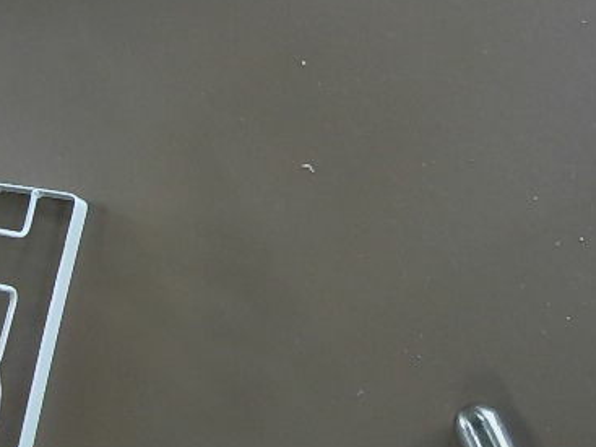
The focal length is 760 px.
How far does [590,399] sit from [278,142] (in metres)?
0.209

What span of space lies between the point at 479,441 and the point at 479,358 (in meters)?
0.041

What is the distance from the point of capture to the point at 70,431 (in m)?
0.405

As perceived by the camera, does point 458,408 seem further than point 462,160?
No

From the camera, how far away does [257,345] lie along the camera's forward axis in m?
0.402

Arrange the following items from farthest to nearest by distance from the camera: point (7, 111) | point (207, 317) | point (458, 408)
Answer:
point (7, 111)
point (207, 317)
point (458, 408)

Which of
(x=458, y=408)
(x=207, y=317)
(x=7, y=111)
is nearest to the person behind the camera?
(x=458, y=408)

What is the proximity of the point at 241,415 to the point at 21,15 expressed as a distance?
0.911 ft

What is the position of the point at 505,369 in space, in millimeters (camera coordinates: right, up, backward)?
(104, -73, -384)

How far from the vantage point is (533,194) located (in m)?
0.400

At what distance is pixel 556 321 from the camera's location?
0.385 meters

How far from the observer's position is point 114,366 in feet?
1.344

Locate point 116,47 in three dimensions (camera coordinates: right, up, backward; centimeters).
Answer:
(-11.0, 10.6, -45.1)

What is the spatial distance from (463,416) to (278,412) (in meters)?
0.093

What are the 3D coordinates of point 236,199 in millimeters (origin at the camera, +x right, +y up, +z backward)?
(-34, 14, -421)

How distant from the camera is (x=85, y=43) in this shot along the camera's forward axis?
17.88 inches

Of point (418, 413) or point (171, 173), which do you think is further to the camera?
point (171, 173)

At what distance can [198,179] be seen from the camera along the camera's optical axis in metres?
0.426

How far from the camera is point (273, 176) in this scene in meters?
0.421

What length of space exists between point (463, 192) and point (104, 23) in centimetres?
23.7

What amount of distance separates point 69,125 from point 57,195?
4.5 cm

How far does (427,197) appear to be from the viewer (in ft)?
1.336

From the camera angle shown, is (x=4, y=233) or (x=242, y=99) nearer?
(x=4, y=233)
